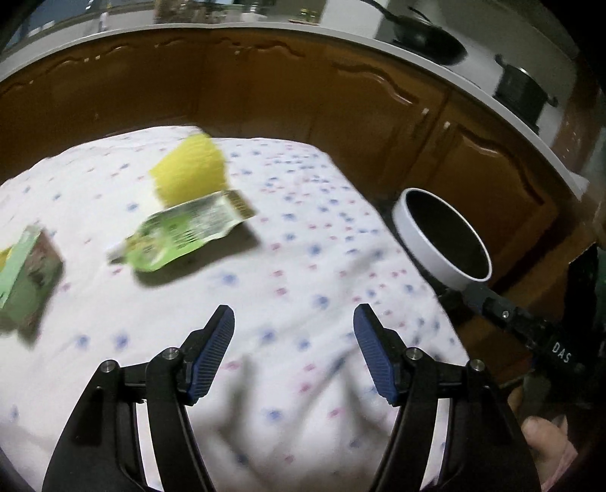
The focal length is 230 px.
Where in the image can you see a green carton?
(27, 273)

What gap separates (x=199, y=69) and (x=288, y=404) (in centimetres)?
165.7

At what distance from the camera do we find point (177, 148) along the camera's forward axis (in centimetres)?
21.7

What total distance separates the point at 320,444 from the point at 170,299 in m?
0.16

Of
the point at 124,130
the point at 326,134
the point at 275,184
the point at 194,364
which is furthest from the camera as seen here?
the point at 124,130

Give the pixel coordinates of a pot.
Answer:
[522,90]

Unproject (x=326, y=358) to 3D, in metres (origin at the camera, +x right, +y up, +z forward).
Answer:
(0.026, -0.083, 0.162)

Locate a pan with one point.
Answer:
(424, 34)

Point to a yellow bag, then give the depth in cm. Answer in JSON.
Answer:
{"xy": [189, 174], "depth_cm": 19.6}

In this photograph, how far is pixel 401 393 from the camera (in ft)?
0.19

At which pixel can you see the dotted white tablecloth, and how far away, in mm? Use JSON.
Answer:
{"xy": [303, 265], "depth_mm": 225}

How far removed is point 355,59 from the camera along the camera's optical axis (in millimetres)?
548

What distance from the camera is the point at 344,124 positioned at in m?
0.70

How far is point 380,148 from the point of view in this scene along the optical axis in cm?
65.8

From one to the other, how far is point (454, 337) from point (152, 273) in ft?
1.04

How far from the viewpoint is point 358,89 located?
23.70 inches

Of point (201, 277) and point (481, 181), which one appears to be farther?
point (481, 181)

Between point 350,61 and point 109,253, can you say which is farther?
point 350,61

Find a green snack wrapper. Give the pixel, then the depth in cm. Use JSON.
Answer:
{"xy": [186, 231], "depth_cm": 18.8}

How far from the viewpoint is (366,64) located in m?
0.53

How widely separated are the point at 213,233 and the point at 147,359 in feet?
0.39

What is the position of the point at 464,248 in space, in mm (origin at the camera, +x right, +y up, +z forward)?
(334, 2, 364)

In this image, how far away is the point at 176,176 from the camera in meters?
0.19
